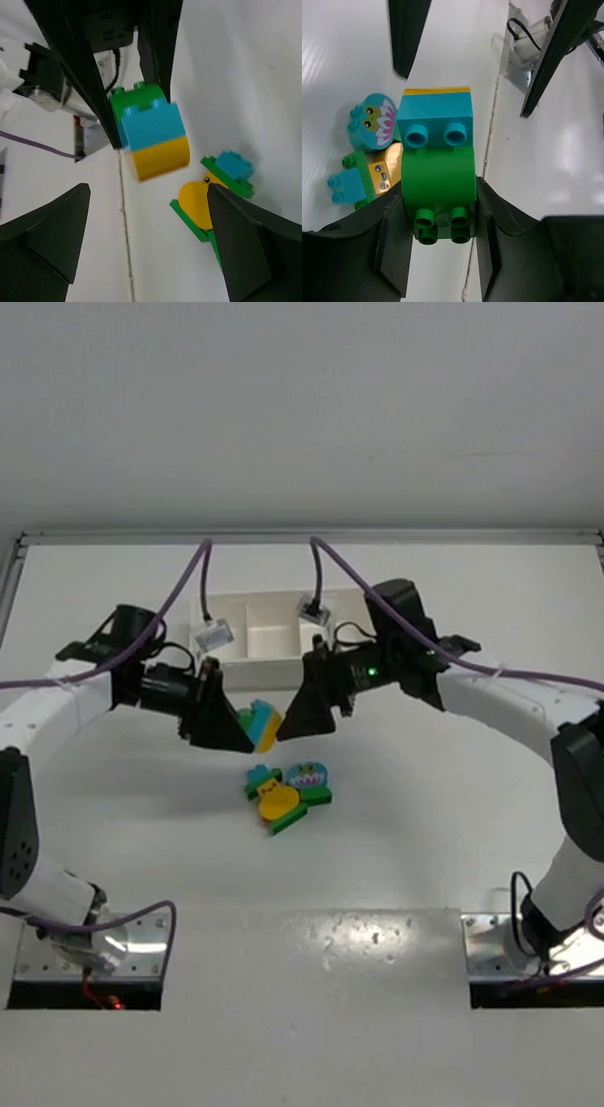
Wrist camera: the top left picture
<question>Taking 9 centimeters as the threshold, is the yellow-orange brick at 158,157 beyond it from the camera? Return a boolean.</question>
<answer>True</answer>
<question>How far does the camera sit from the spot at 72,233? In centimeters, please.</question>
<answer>About 11.7 centimeters.</answer>
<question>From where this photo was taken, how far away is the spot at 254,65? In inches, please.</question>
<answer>About 12.2 inches.</answer>
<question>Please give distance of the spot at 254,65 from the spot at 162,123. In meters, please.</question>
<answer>About 0.235 meters.</answer>
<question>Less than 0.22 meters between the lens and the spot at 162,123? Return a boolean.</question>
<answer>True</answer>
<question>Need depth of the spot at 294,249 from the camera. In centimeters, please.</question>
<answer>About 6.1 centimeters.</answer>
